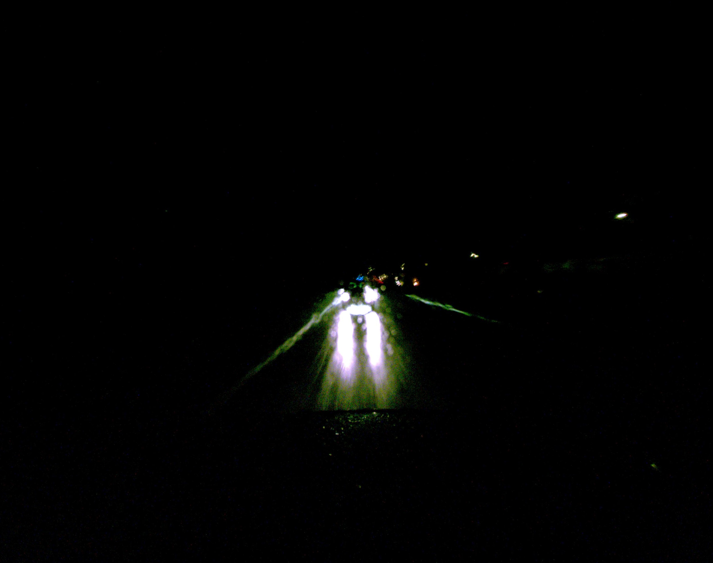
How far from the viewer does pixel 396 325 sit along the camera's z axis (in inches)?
363

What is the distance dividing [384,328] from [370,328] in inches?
21.0

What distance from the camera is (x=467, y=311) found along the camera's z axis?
39.2 ft

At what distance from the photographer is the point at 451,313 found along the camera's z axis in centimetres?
1208

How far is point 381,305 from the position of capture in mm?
16437

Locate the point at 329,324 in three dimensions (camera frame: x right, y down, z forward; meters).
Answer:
(-1.12, 1.57, 9.80)

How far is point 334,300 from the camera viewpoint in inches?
767

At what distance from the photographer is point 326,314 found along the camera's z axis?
42.4 ft

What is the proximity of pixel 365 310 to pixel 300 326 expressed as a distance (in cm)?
502

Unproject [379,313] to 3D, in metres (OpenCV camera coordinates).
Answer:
(1.09, 1.48, 12.53)

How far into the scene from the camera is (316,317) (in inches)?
431

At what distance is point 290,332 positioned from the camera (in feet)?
25.2

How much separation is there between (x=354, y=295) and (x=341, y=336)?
5.37 metres

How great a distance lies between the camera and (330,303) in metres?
17.0

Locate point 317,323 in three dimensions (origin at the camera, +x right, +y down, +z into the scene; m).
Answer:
(-1.61, 1.57, 10.02)

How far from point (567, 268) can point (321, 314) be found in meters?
20.6
